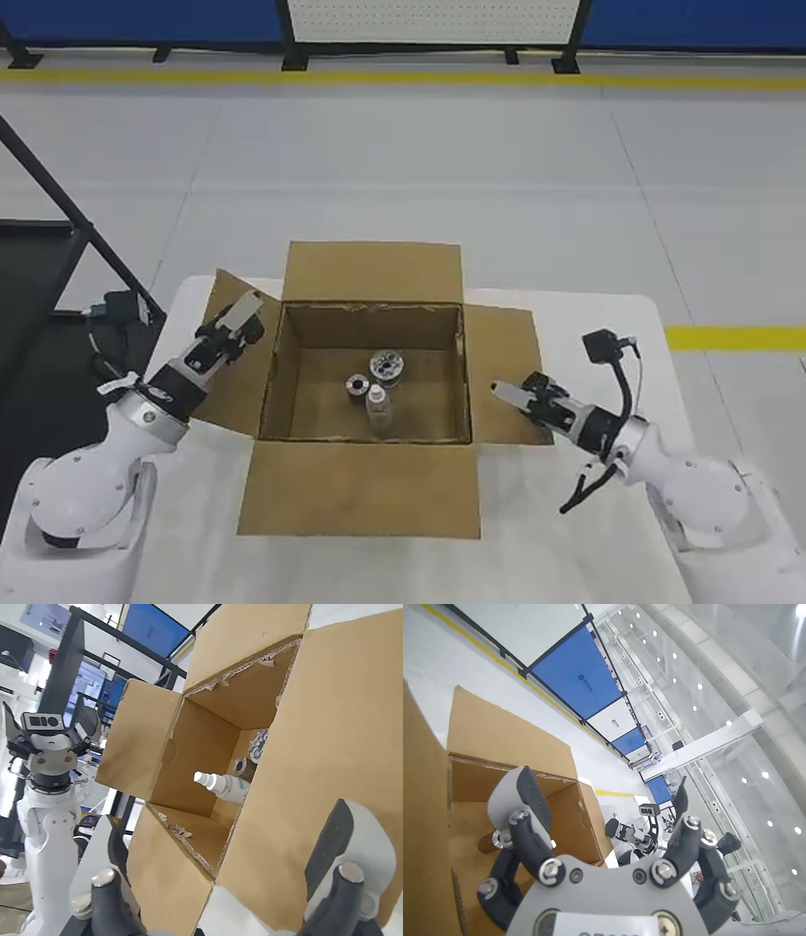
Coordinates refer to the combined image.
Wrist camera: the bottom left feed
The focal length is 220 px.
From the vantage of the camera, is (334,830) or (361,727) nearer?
(334,830)

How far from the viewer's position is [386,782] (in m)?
0.10

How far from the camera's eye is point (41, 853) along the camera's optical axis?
1.374 ft

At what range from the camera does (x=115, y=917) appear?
0.07 metres

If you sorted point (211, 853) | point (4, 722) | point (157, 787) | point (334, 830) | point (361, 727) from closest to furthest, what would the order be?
point (334, 830), point (361, 727), point (211, 853), point (4, 722), point (157, 787)

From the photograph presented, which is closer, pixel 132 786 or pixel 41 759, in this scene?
pixel 41 759

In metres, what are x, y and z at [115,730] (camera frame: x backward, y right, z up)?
(-0.476, -0.173, 0.073)

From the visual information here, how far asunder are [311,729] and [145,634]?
388.8cm

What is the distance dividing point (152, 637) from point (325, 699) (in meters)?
3.87

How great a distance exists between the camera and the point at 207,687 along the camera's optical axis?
370 mm

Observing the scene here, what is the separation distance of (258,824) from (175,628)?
12.139ft

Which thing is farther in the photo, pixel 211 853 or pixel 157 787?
pixel 157 787

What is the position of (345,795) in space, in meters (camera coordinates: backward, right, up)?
(-0.121, 0.085, -0.016)

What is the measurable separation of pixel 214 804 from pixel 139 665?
334.4 centimetres

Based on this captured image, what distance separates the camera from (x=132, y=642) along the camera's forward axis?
0.80 m

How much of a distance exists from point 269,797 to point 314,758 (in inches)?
1.80

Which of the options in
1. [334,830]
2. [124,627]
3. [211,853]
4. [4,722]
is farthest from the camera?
[124,627]

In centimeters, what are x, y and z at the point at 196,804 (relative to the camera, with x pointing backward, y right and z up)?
(-49.3, -1.4, -8.1)

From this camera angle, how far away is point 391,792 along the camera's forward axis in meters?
0.10

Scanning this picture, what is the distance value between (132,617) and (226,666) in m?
3.66

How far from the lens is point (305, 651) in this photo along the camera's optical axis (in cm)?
18.1

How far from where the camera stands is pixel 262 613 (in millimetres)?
248

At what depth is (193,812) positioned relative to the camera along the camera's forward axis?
1.616ft
